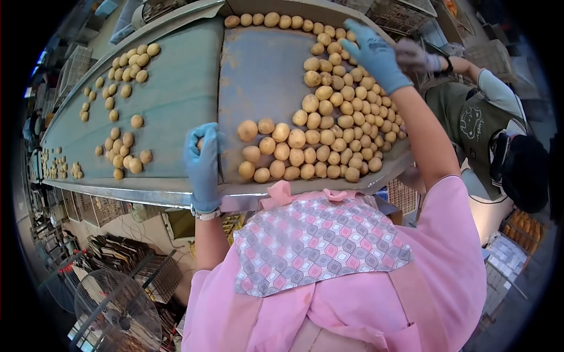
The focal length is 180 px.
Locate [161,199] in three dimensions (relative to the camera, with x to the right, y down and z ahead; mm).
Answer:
(-332, 52, 387)

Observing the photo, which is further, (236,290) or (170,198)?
(170,198)

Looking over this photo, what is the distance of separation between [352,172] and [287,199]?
0.244 meters

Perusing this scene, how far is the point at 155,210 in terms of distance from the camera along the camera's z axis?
1.021 metres

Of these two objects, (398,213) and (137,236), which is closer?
(398,213)

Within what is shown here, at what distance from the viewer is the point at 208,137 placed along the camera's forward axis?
0.289 m

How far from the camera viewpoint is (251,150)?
1.407 feet

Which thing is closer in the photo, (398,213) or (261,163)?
(261,163)

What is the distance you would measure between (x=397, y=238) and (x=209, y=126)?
0.351 metres

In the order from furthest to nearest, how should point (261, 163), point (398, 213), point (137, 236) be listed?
1. point (137, 236)
2. point (398, 213)
3. point (261, 163)

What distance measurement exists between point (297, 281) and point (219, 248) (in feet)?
0.672

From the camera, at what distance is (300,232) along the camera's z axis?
261 millimetres

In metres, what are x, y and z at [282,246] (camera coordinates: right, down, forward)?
(-0.008, 0.096, 0.246)

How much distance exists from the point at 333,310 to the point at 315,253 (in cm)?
8.4

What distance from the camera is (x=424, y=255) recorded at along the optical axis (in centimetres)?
16.3

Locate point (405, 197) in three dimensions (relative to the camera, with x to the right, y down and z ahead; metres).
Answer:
(0.892, 0.138, 1.159)

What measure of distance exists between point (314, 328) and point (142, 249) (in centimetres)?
225.5

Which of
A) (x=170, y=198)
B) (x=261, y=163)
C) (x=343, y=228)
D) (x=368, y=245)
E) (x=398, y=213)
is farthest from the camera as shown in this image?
(x=398, y=213)

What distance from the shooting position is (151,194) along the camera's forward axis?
38.8 cm

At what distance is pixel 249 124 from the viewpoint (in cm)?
42.5

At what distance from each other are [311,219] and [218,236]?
0.641 feet

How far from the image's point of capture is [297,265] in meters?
0.218

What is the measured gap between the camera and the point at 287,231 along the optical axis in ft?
0.884
